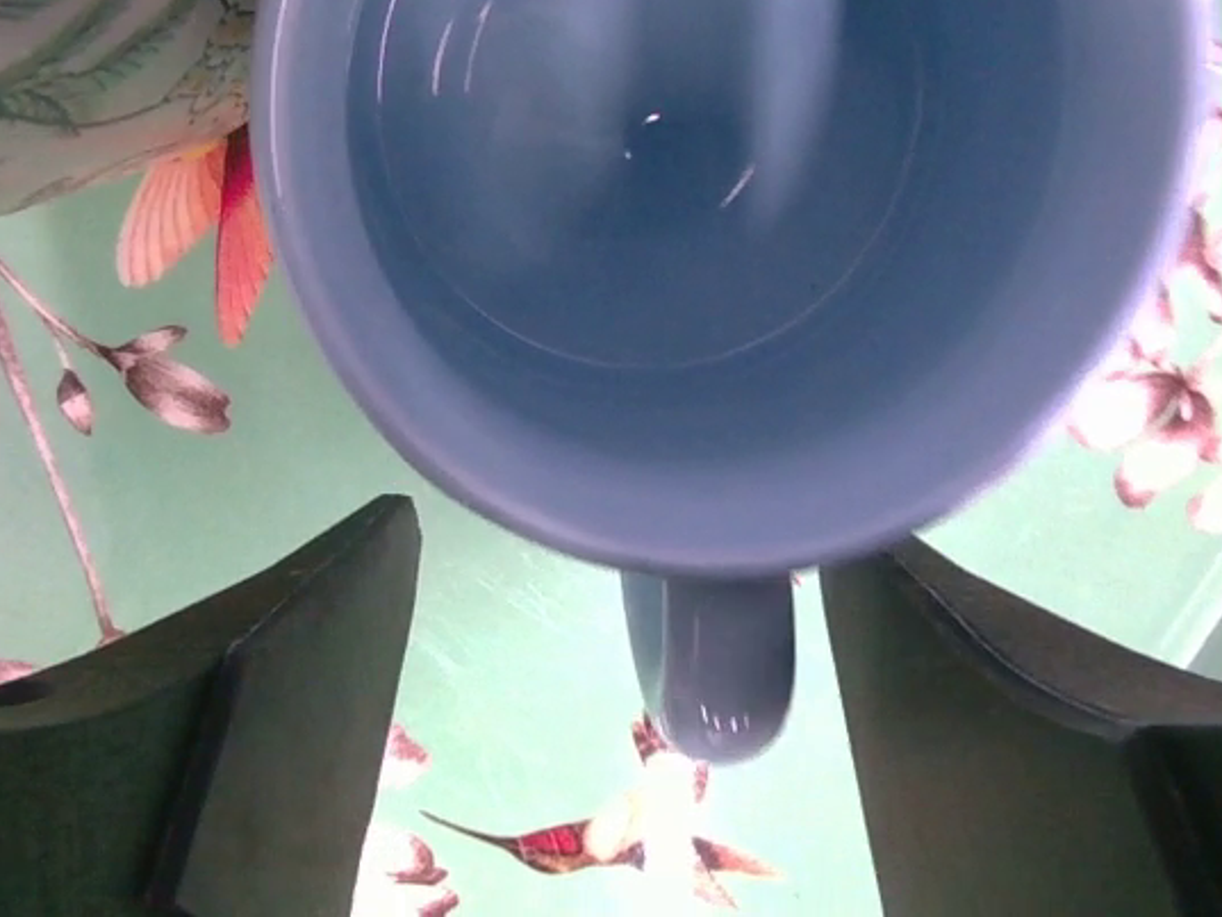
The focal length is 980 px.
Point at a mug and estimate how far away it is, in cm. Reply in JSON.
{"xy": [729, 98], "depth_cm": 16.6}
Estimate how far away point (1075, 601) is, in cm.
21.3
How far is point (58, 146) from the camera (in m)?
0.09
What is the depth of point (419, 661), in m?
0.20
